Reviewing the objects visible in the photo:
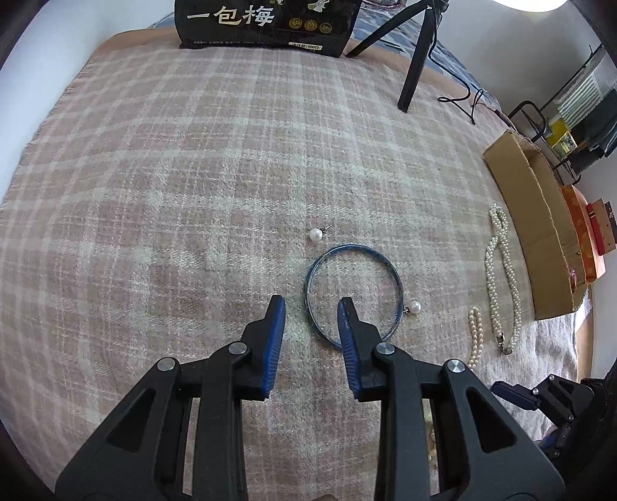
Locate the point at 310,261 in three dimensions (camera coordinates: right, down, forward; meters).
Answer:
(0.001, 0.012, 0.147)

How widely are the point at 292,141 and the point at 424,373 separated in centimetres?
17.7

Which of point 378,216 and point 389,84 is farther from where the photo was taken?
point 389,84

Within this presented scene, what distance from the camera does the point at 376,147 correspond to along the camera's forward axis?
0.20 m

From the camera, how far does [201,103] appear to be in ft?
0.56

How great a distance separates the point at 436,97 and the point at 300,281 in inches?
14.62

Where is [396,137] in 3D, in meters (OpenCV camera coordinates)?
(0.089, -0.109, 0.216)

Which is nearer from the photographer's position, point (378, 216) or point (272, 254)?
point (272, 254)

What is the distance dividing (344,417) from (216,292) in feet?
0.36

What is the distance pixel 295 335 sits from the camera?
0.425 feet

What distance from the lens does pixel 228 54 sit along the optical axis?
0.21m

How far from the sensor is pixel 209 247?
0.437ft

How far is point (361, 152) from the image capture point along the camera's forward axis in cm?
19.2

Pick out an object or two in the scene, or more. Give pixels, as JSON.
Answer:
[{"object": "dark blue bangle", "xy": [355, 265]}]

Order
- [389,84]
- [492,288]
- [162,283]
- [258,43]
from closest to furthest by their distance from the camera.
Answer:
[162,283] → [492,288] → [258,43] → [389,84]

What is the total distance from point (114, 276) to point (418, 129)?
1.041ft

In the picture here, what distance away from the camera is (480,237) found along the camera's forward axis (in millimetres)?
199

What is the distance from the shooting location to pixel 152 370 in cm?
6.1
